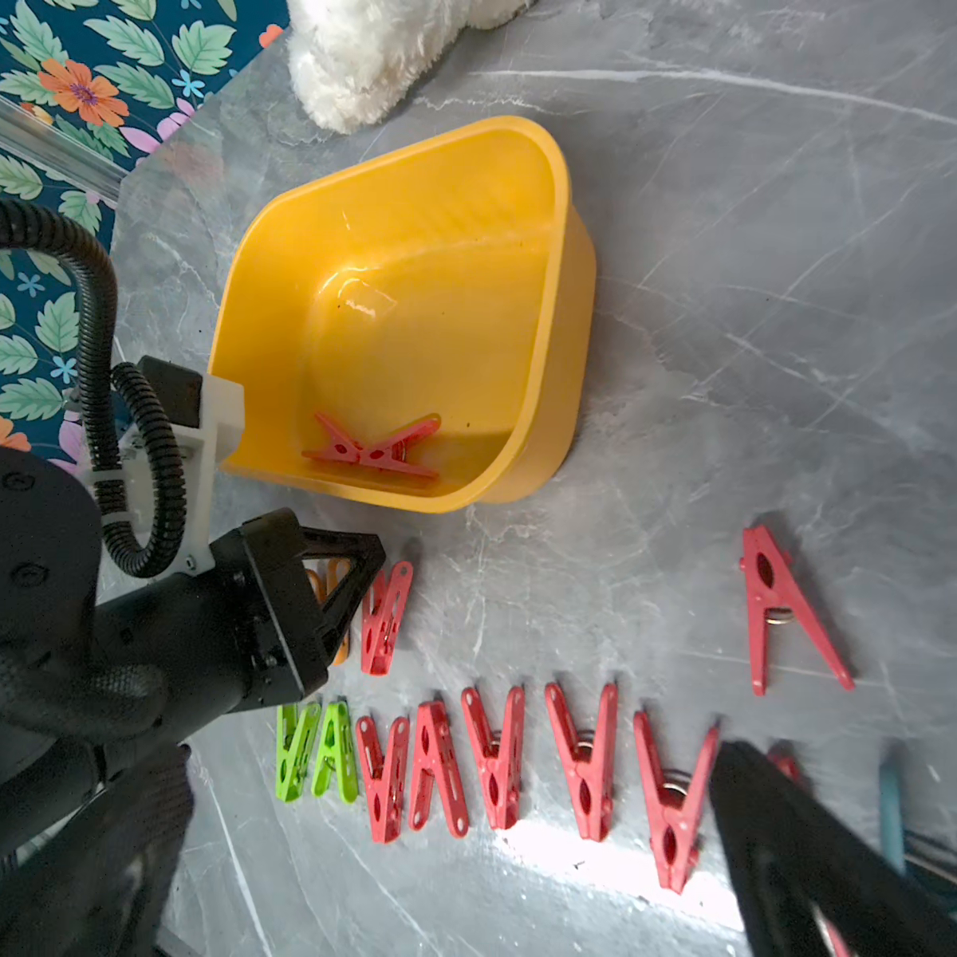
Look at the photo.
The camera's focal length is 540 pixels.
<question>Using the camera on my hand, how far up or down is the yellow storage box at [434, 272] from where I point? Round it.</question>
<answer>up: 4 centimetres</answer>
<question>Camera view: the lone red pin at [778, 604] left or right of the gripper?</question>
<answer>right</answer>
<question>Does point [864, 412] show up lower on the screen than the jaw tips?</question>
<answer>no</answer>
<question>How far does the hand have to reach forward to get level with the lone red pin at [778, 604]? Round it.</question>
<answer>approx. 9 centimetres</answer>
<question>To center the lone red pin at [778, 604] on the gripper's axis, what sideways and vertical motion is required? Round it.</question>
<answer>right: 12 centimetres, down: 4 centimetres</answer>
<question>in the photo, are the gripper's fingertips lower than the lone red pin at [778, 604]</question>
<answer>yes</answer>
